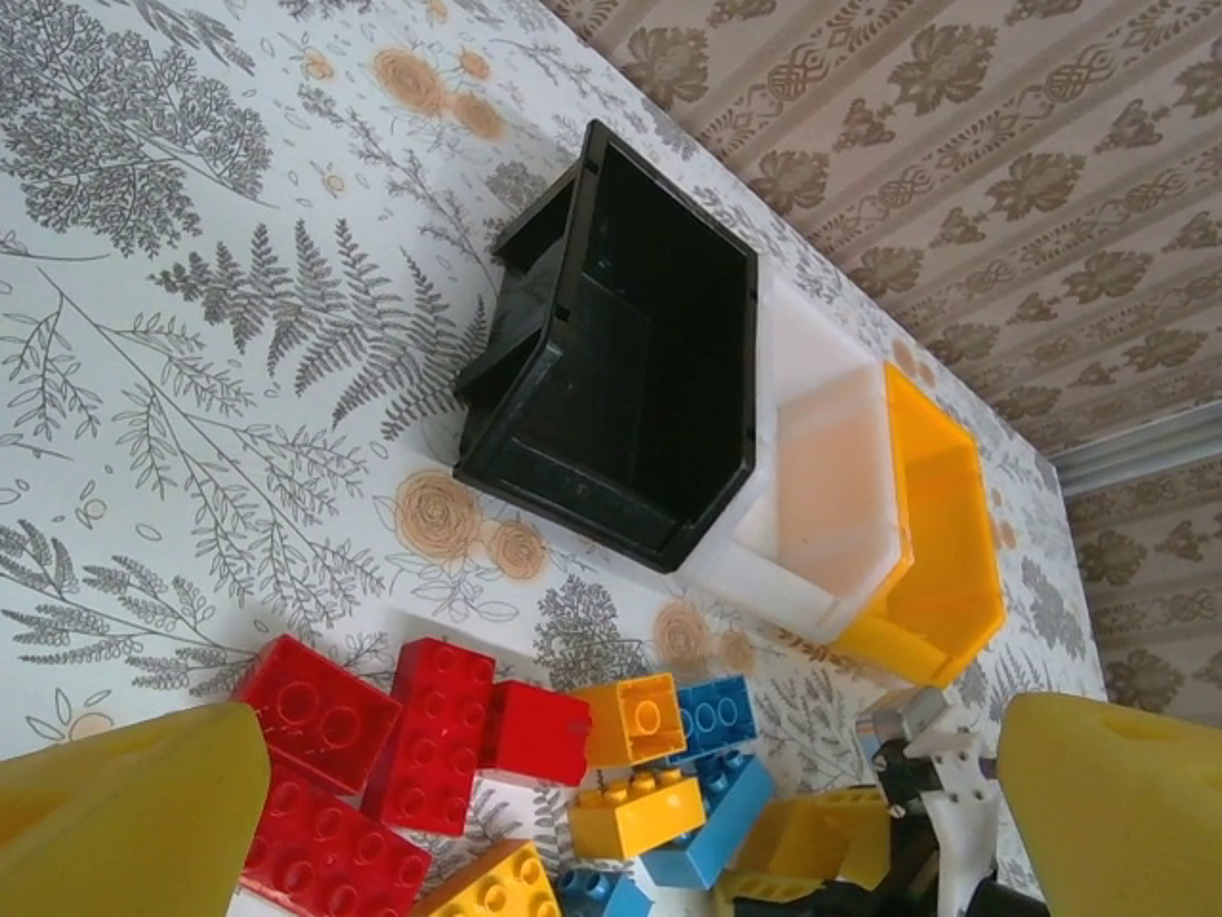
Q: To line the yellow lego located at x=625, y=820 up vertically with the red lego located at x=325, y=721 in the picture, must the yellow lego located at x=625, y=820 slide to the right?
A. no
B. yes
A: A.
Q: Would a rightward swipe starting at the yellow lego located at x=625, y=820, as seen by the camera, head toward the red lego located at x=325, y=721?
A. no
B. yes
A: A.
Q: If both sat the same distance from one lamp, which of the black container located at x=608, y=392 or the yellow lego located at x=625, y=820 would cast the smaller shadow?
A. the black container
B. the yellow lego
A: B.
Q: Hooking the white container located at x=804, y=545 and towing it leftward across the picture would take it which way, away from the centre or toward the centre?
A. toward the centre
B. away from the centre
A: A.
